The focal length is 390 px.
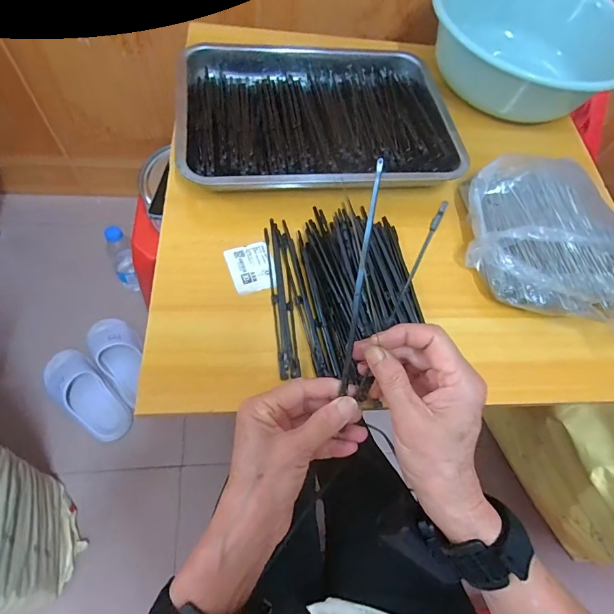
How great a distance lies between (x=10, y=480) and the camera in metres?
0.576

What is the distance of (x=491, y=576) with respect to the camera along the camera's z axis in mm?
241

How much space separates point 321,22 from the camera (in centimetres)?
66.2

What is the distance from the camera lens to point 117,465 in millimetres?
767

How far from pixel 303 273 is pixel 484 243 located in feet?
0.676

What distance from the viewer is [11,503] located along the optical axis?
571 millimetres

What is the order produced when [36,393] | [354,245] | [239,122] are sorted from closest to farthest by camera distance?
[354,245]
[239,122]
[36,393]

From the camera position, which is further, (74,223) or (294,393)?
(74,223)

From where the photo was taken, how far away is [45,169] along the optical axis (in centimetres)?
95.2

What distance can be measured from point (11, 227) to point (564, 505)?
52.34 inches

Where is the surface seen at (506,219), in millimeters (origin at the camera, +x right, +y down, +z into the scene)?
(232, -101, 448)

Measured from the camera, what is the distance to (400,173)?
46.6 centimetres

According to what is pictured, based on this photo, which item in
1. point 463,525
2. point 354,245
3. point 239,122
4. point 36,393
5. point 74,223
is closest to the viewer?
point 463,525

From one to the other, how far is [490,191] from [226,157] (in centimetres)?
31.2

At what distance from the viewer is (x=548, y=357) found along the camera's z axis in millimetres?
419

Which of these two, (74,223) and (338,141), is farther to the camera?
(74,223)

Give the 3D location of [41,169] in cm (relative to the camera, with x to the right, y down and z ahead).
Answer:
(-65.2, -33.8, 95.0)

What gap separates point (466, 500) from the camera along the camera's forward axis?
0.238m

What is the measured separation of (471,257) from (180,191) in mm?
347

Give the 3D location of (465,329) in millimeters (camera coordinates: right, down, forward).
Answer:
(169, 24, 410)

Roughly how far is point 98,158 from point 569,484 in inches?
45.49

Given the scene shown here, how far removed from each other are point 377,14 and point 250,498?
2.529 ft
